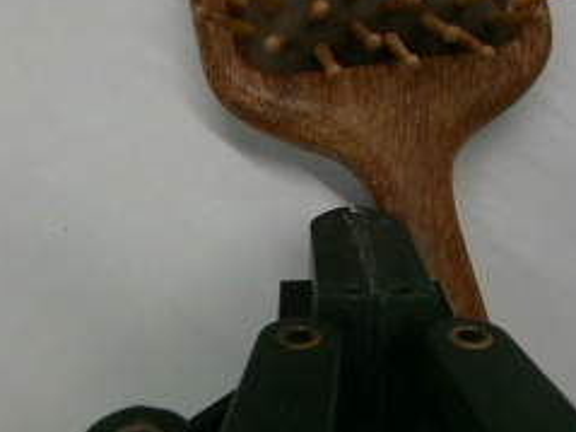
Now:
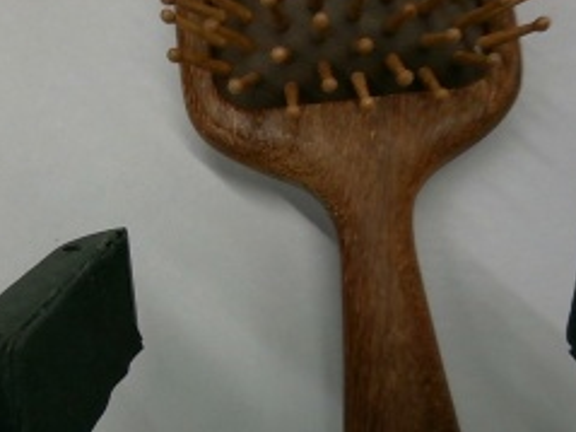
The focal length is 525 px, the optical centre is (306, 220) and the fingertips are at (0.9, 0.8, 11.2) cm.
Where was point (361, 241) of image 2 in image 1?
[404, 209]
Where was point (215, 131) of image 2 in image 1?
[241, 98]
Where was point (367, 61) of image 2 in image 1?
[402, 21]
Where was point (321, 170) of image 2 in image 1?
[357, 137]
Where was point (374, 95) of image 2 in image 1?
[415, 54]
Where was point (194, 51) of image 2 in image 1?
[216, 10]
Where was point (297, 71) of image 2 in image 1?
[326, 32]
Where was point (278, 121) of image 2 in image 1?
[308, 87]
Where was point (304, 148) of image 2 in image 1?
[338, 114]
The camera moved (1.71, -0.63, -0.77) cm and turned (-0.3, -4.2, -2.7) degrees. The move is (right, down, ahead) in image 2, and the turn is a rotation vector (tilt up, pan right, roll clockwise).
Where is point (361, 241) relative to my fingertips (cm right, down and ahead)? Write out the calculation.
In image 1: (404, 209)
Lens distortion: small
Without the rotation = (404, 209) rotated by (0.3, 4.2, 2.7) degrees = (445, 212)
Parallax in x = 445 - 361 = 84 px
Pixels from centre = 445 - 306 = 139 px
Depth = (focal length * move right - pixels from centre * move ahead) / parallax = (525 * 1.71 - 139 * (-0.77)) / 84 = (897.75 - (-107.03)) / 84 = 1004.78 / 84 = 12.0 cm
Right of the camera = (x - centre x) * depth / focal length = (361 - 306) * 12.0 / 525 = 1.3 cm
Down from the camera = (y - centre y) * depth / focal length = (241 - 220) * 12.0 / 525 = 0.5 cm
From the fingertips = (right, down, depth) - fingertips = (1.3, 0.5, 12.0) - (0.9, 0.8, 11.2) = (0.4, -0.3, 0.8) cm
Between the fingers? maybe
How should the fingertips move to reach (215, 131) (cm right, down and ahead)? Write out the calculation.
In image 1: (241, 98)
Lens distortion: small
Without the rotation = (241, 98) rotated by (0.3, 4.2, 2.7) degrees = (286, 94)
Parallax in x = 286 - 215 = 71 px
Pixels from centre = 286 - 306 = -20 px
Depth = (focal length * move right - pixels from centre * move ahead) / parallax = (525 * 1.71 - (-20) * (-0.77)) / 71 = (897.75 - 15.4) / 71 = 882.35 / 71 = 12.4 cm
Right of the camera = (x - centre x) * depth / focal length = (215 - 306) * 12.4 / 525 = -2.1 cm
Down from the camera = (y - centre y) * depth / focal length = (131 - 220) * 12.4 / 525 = -2.1 cm
From the fingertips = (right, down, depth) - fingertips = (-2.1, -2.1, 12.4) - (0.9, 0.8, 11.2) = (-3.0, -2.9, 1.2) cm
Between the fingers? no
